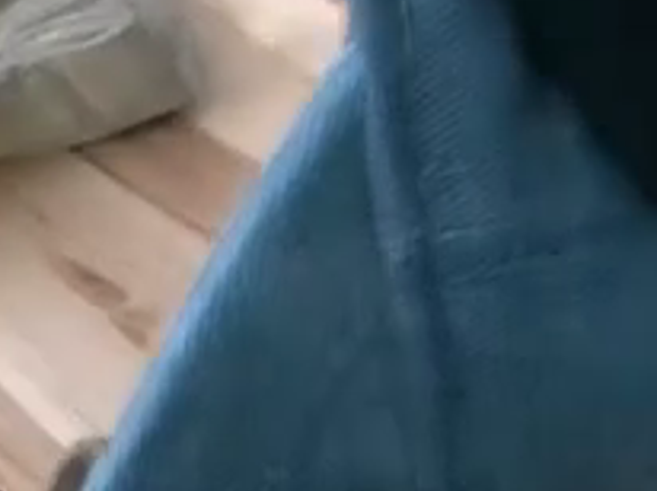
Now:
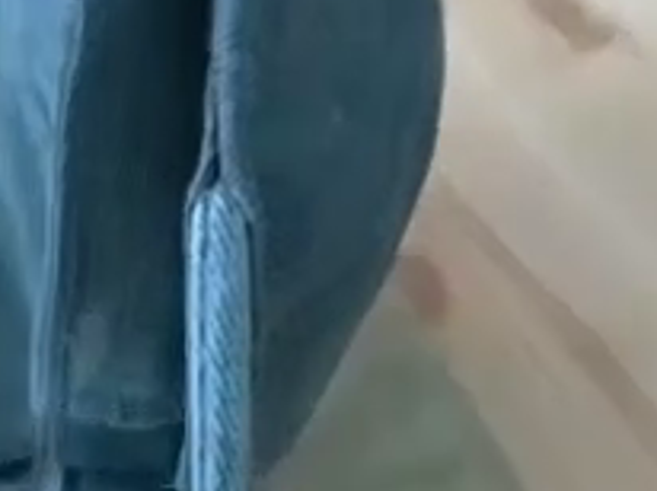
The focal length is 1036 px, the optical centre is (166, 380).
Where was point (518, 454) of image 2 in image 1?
out of view
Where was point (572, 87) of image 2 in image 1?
hidden
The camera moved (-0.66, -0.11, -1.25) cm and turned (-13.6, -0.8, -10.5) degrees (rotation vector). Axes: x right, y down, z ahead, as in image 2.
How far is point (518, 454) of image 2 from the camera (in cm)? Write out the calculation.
Same point in image 1: out of view, so can't triangulate
Depth ~ 31.6 cm
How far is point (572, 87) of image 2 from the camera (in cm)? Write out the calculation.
Same point in image 1: hidden, so can't triangulate
Depth ~ 36.0 cm
